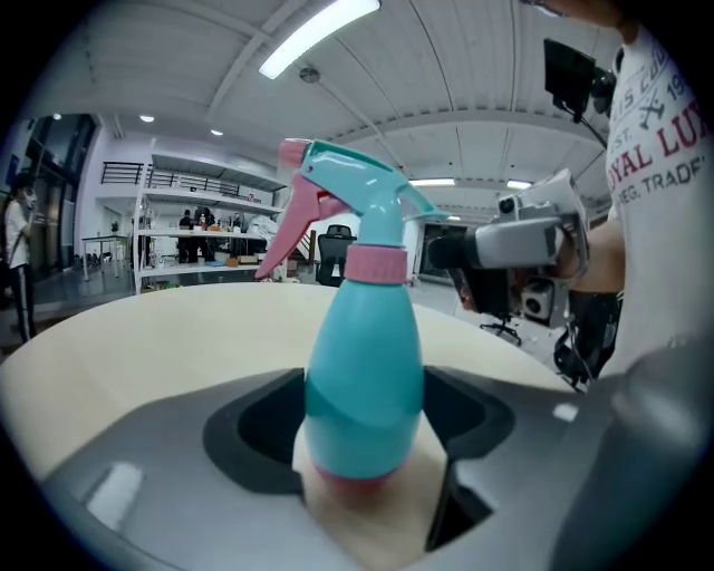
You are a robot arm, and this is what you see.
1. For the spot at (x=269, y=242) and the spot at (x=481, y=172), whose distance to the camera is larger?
the spot at (x=481, y=172)
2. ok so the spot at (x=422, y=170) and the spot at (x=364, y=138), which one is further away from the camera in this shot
the spot at (x=422, y=170)
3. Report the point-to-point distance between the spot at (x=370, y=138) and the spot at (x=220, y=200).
220 cm
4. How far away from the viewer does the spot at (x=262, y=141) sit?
210 cm
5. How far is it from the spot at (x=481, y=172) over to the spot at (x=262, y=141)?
409 cm
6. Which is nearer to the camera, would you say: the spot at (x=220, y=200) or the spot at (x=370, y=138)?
the spot at (x=220, y=200)
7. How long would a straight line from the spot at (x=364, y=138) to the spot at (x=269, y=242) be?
206 cm
